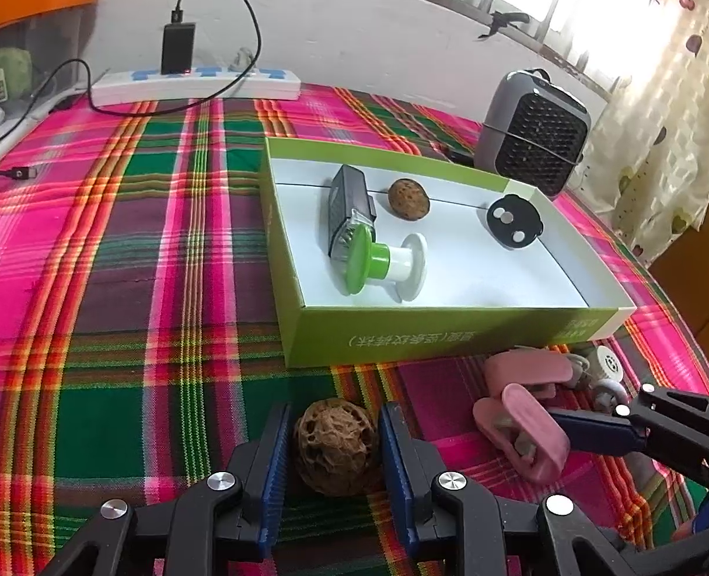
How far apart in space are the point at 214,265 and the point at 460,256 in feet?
0.497

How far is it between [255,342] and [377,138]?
0.949ft

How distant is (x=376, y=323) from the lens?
0.415 feet

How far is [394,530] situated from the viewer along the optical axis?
0.336ft

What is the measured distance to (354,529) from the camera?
0.328 feet

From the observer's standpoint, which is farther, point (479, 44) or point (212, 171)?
point (479, 44)

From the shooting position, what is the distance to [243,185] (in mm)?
222

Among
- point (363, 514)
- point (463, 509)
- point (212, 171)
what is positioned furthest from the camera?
point (212, 171)

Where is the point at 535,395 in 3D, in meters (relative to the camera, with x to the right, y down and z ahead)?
(0.088, 0.050, 0.151)

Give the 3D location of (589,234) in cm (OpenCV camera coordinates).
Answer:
(29.1, -7.3, 37.3)

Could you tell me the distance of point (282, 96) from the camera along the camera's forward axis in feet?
1.263

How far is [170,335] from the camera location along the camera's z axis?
13.3 cm

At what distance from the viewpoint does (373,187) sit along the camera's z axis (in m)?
0.252

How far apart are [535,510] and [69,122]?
45.3 centimetres

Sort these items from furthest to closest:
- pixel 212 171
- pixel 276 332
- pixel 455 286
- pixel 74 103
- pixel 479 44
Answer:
pixel 479 44 → pixel 74 103 → pixel 212 171 → pixel 455 286 → pixel 276 332

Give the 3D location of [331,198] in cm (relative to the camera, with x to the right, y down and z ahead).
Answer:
(-1.3, -5.3, 21.0)

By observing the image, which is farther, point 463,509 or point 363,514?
point 363,514

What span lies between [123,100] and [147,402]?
1.225ft

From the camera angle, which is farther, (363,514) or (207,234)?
(207,234)

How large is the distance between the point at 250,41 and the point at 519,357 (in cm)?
56.8

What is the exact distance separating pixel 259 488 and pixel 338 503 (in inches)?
1.88

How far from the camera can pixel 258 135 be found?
11.31 inches

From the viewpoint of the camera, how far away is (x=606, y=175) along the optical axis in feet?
2.232
